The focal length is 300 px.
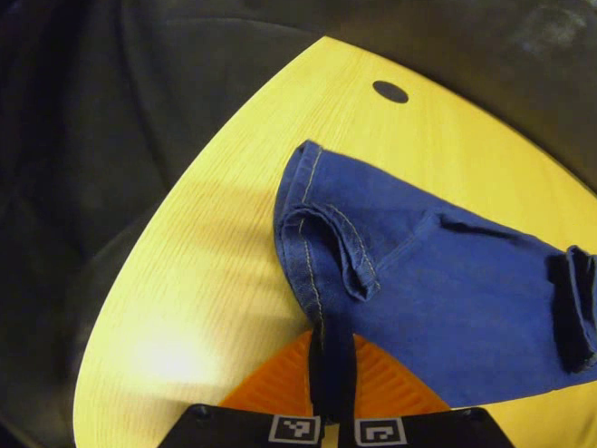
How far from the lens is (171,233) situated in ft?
0.547

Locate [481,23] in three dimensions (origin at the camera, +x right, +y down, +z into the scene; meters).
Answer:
(0.256, -0.347, 0.265)

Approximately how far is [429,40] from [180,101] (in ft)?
1.635

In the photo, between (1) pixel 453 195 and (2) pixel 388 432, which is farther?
(1) pixel 453 195

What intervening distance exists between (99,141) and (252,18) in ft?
1.320

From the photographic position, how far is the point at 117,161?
56.2 centimetres

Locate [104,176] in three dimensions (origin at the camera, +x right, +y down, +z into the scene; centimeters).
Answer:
(-44.8, -11.9, 54.8)

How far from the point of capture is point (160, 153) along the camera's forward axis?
0.657 meters

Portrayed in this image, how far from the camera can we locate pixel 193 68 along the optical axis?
46.7cm

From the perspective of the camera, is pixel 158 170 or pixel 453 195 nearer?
pixel 453 195

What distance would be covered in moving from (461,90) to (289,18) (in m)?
0.337

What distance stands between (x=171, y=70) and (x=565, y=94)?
2.402 feet

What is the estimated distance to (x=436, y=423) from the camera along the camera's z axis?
0.187 feet

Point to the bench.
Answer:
[186,326]

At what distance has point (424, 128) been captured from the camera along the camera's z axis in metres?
0.308

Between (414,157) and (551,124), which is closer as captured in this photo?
(414,157)

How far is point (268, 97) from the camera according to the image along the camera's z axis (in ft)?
0.851

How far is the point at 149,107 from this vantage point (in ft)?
1.725

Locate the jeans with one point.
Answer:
(459, 301)
